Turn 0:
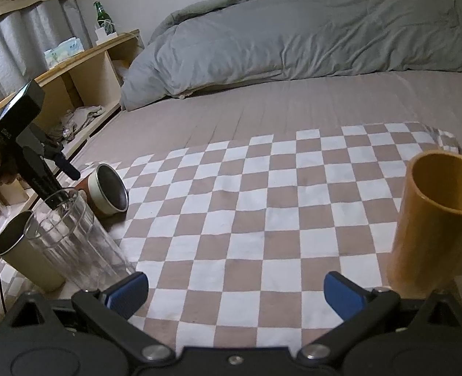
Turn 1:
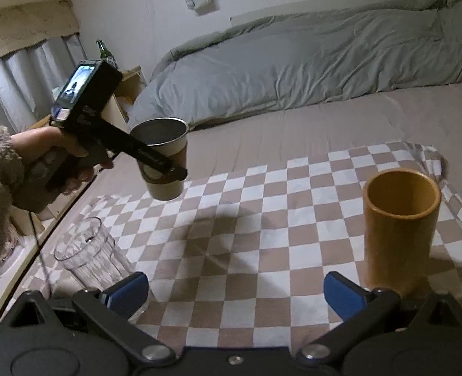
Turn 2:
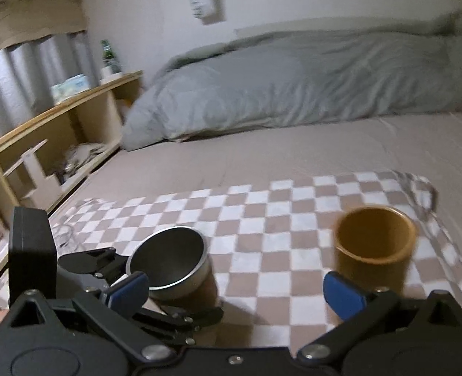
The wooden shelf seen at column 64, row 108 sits 86 cm from the camera.
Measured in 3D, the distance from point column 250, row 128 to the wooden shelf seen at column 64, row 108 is 73 cm.
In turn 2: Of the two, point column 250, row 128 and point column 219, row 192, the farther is point column 250, row 128.
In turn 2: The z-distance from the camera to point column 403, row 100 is 87 cm.
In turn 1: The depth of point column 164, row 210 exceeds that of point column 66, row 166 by 26 cm.
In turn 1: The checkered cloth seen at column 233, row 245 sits 38 cm from the camera.
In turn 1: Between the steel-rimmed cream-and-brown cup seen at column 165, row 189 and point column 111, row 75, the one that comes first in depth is point column 111, row 75.
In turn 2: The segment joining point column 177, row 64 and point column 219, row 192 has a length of 97 cm.
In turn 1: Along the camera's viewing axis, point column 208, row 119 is 107 cm out.
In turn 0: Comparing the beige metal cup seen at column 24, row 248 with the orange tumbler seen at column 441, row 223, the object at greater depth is the beige metal cup.
